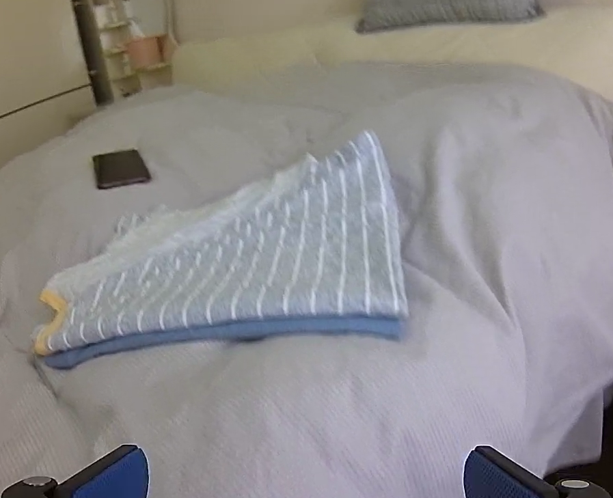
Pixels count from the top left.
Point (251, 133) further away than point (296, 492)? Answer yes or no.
yes
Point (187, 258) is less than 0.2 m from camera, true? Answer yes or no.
no
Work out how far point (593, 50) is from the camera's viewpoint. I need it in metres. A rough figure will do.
0.71 m
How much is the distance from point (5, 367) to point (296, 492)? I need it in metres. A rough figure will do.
0.30 m
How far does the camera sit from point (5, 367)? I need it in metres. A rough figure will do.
0.39 m
